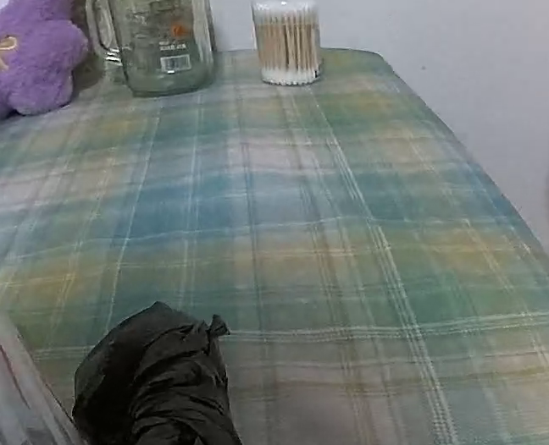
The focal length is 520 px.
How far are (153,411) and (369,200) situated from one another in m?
0.192

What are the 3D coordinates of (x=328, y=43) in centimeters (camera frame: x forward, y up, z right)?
(55.1, 19.8, 6.4)

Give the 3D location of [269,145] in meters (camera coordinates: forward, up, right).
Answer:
(0.336, 0.050, -0.002)

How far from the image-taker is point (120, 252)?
0.800ft

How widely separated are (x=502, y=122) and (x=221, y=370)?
59.2 centimetres

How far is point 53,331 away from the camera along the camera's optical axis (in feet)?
0.652

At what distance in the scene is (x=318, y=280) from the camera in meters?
0.219

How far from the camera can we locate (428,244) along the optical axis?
0.787 ft

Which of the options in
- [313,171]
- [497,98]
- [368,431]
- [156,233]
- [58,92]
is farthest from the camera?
[497,98]

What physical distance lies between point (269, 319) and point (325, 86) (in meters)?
0.288

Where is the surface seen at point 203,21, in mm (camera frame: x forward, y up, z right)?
(439, 181, -55)

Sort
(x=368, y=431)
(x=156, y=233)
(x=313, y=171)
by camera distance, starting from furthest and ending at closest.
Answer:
1. (x=313, y=171)
2. (x=156, y=233)
3. (x=368, y=431)

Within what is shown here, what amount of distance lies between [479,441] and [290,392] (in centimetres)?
6.6

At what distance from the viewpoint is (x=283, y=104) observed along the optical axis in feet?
1.327

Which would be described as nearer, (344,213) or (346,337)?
(346,337)

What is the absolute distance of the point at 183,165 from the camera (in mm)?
320

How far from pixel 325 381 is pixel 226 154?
190mm

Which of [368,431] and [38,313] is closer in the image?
[368,431]

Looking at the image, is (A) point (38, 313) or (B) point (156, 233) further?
(B) point (156, 233)

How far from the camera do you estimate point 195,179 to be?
0.301m

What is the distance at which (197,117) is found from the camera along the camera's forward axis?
1.284ft

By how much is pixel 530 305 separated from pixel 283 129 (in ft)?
0.691

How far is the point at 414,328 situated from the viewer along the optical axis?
193 millimetres
